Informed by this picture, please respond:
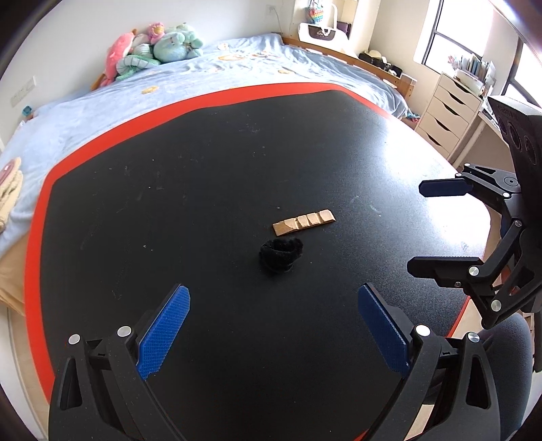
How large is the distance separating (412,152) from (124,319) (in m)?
0.453

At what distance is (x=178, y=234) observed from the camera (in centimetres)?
17.0

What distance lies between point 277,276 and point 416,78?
7.562 ft

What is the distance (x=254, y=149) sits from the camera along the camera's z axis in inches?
9.51

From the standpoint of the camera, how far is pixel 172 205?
18.6 cm

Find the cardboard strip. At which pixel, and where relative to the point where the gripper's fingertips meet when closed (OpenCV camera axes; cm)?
[304,222], offset (2.7, -4.1, 5.3)

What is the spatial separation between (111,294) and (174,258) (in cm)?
7.0

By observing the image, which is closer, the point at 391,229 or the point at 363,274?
the point at 363,274

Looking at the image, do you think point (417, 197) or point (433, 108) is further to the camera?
point (433, 108)

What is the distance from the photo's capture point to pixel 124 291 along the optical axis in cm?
13.6

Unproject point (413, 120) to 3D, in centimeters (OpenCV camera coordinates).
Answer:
(127.8, -99.3, 139.0)

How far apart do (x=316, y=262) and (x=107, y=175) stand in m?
0.274

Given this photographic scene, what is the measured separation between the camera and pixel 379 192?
22.3 centimetres

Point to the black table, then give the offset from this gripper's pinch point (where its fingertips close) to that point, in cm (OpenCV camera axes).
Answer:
(136, 210), offset (-14.0, -5.4, 4.8)

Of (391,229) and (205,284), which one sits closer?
(205,284)

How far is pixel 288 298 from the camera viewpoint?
0.151 meters

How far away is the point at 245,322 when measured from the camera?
13.9cm

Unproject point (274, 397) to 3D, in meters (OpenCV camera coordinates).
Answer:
(0.000, 0.115, 0.110)

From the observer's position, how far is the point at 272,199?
0.201 meters
